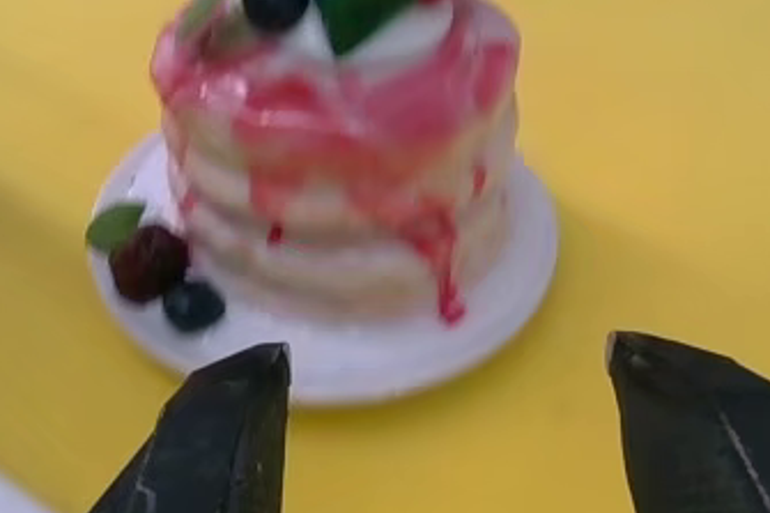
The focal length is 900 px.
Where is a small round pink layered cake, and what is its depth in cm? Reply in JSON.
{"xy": [339, 81], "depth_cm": 18.3}
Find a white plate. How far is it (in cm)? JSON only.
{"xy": [343, 366], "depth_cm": 20.4}
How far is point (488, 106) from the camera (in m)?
0.20
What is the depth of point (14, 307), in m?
0.23
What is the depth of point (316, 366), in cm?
20.4
